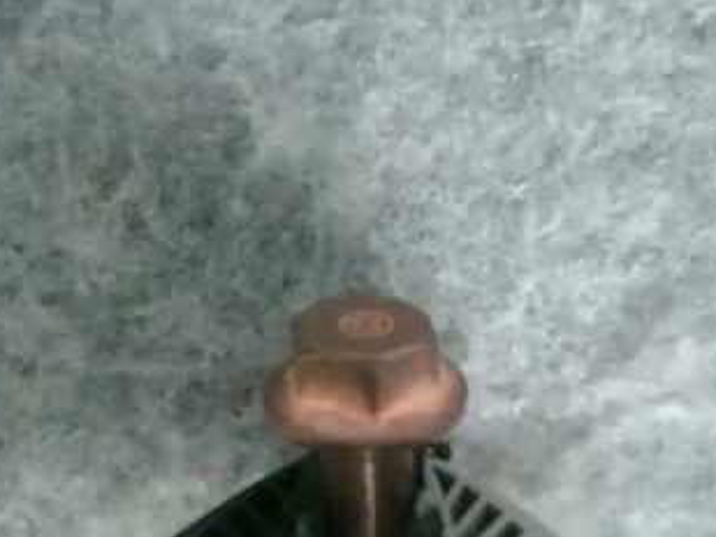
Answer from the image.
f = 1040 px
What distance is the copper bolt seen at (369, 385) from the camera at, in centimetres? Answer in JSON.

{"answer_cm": 10.3}

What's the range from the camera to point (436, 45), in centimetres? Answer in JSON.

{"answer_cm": 12.7}

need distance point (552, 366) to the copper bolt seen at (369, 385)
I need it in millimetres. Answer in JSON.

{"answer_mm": 34}

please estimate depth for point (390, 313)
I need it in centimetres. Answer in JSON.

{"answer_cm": 11.0}

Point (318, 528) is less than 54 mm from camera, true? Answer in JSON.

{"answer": false}

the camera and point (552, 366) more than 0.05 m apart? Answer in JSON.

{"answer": true}

